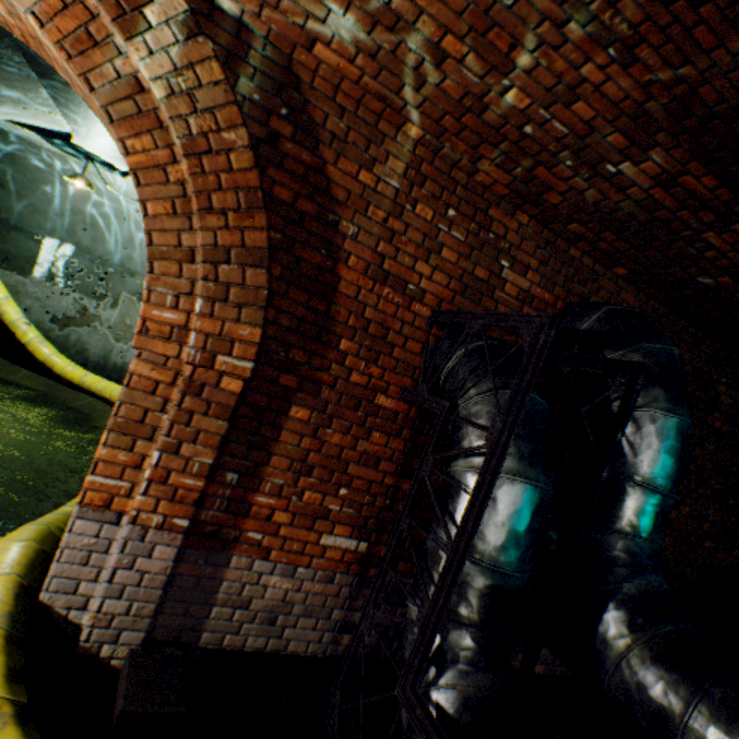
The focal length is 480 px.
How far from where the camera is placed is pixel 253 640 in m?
3.44

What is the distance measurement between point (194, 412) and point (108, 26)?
6.97 ft

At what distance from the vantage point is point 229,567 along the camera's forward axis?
3.32m

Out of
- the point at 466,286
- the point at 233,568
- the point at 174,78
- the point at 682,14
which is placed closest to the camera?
the point at 682,14

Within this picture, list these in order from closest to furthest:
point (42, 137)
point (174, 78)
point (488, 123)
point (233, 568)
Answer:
point (174, 78) < point (488, 123) < point (233, 568) < point (42, 137)

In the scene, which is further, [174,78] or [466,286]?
[466,286]

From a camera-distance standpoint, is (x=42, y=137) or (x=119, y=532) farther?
(x=42, y=137)

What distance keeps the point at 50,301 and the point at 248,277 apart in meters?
10.5

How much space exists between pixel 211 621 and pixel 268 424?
140 cm

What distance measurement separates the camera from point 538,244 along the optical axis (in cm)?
384

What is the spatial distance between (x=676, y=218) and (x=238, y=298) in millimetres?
3034

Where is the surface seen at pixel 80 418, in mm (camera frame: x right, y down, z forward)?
(-5575, 977, 9892)

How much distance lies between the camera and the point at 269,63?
9.90 ft

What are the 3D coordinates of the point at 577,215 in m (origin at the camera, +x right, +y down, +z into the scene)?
(1.59, -1.17, 3.57)

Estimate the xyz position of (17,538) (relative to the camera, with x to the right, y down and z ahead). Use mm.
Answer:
(-2401, 1172, 3507)

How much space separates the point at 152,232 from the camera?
9.68ft

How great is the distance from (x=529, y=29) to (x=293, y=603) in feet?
12.5

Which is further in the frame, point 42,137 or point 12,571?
point 42,137

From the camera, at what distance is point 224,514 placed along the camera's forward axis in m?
3.26

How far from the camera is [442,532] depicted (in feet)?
8.79

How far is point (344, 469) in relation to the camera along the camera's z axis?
3513 millimetres

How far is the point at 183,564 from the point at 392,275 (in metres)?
2.39

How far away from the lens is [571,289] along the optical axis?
158 inches
